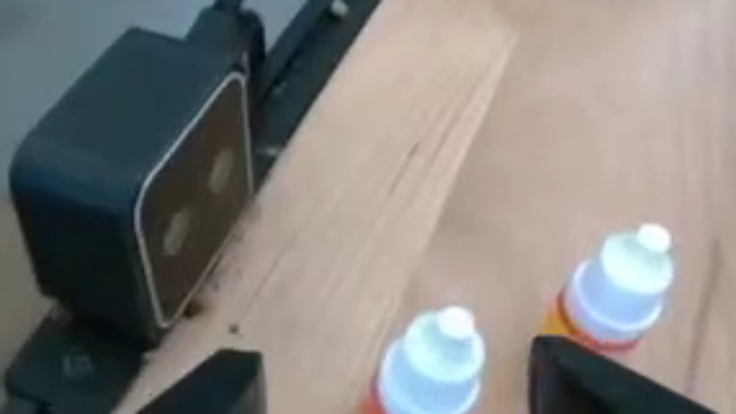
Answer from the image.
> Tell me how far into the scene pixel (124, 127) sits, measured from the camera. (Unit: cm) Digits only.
14.5
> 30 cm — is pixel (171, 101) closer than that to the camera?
yep
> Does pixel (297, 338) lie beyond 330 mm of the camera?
nope
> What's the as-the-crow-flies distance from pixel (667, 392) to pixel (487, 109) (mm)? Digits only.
158
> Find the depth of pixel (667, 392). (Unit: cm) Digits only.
8.8
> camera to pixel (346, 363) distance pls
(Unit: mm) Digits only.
181
